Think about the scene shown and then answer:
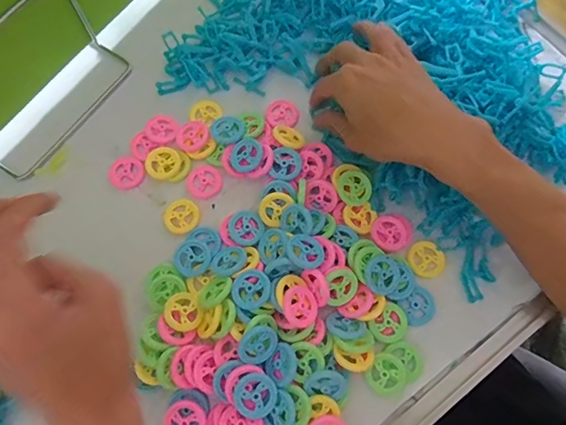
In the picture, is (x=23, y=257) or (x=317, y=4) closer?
(x=23, y=257)

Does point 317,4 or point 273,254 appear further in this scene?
point 317,4

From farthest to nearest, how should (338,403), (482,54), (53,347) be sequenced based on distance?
(482,54) > (338,403) > (53,347)

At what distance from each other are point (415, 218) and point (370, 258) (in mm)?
65

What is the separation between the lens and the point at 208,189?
36.6cm

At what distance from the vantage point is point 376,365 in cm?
31.5

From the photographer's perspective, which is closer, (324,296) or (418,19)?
(324,296)

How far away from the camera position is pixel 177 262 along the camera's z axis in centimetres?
33.9

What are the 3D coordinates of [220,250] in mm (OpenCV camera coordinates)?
(-51, 30, 344)

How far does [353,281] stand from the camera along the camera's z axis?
320 millimetres

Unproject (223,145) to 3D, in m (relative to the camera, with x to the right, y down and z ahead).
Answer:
(-0.052, -0.059, 0.372)

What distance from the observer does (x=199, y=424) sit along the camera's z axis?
30.0 cm

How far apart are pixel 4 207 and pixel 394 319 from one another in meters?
0.264

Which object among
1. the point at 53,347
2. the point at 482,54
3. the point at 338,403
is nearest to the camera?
the point at 53,347

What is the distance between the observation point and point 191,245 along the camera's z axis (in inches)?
13.59

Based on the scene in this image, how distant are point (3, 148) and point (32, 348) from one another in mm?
261

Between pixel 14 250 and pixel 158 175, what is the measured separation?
175mm

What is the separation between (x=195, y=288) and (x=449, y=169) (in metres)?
0.206

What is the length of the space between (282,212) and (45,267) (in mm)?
181

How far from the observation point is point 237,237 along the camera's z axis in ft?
1.134

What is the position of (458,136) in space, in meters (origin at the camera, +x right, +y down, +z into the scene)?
(0.113, -0.049, 0.273)

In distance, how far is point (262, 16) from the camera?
1.340 ft

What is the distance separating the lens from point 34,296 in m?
0.196
